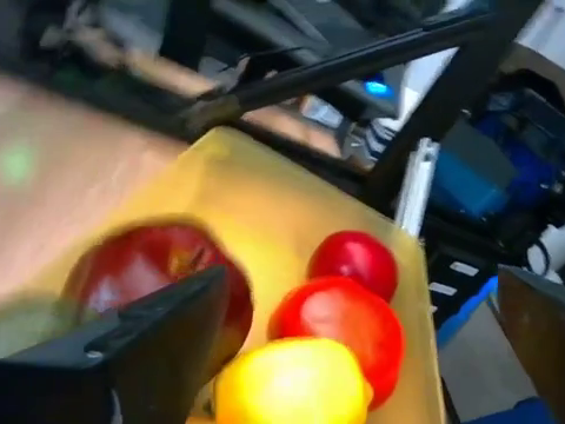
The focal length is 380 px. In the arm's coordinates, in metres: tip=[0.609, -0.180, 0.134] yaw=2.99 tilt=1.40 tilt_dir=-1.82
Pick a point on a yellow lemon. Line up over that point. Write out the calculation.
Yellow lemon: at (293, 383)
Where the gripper would land: (269, 402)
Gap right in the image ≈ 0.008 m
Gap up in the image ≈ 0.009 m
Image right, in the arm's axes = (cos(yaw), sin(yaw)) = (cos(2.99), sin(2.99)) = (-0.989, 0.151)
Image up, in the arm's axes = (-sin(yaw), cos(yaw)) = (-0.151, -0.989)
Move = gap right × image right + gap up × image up = 0.008 × (-0.989, 0.151) + 0.009 × (-0.151, -0.989) = (-0.009, -0.008) m
New position = tip + move = (0.609, -0.180) + (-0.009, -0.008) = (0.600, -0.188) m
Length of the move = √((-0.009)² + (-0.008)²) = 0.012 m
Lined up before moving (within 0.02 m)? 0.012 < 0.02, so yes
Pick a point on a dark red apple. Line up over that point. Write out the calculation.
Dark red apple: at (153, 270)
Where the gripper would land: (269, 402)
Gap right in the image ≈ -0.058 m
Gap up in the image ≈ 0.028 m
Image right, in the arm's axes = (cos(yaw), sin(yaw)) = (cos(2.99), sin(2.99)) = (-0.989, 0.151)
Image up, in the arm's axes = (-sin(yaw), cos(yaw)) = (-0.151, -0.989)
Move = gap right × image right + gap up × image up = -0.058 × (-0.989, 0.151) + 0.028 × (-0.151, -0.989) = (0.053, -0.036) m
New position = tip + move = (0.609, -0.180) + (0.053, -0.036) = (0.662, -0.216) m
Length of the move = √(0.053² + (-0.036)²) = 0.064 m
Lined up before moving (within 0.02 m)? 0.064 ≥ 0.02, so no
